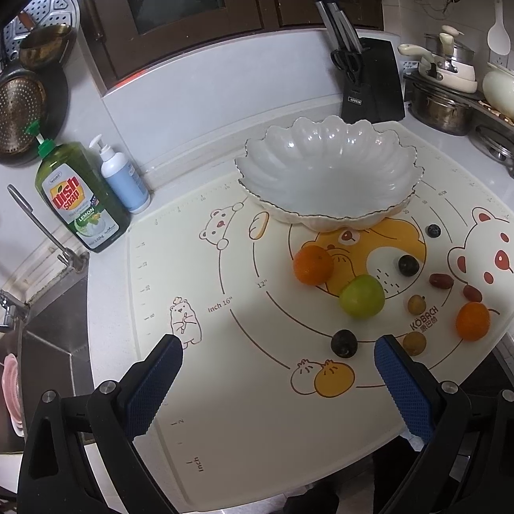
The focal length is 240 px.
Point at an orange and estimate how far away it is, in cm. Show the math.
Position in the image: (313, 265)
Edge pixels: (298, 251), (327, 280)
Apparent span = √((327 - 298)² + (280 - 251)²) = 41 px
True span ≈ 4.6 cm
Distance from the camera = focal length × true span / apparent span = 240 × 4.6 / 41 = 26.9 cm
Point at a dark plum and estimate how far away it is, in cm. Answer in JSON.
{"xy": [343, 343], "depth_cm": 22.6}
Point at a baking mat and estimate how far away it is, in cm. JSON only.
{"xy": [242, 435], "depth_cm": 20.7}
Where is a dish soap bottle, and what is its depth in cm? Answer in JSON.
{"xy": [80, 198], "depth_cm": 29.9}
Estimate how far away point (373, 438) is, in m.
0.185
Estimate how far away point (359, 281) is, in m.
0.237
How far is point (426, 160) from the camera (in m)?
0.399
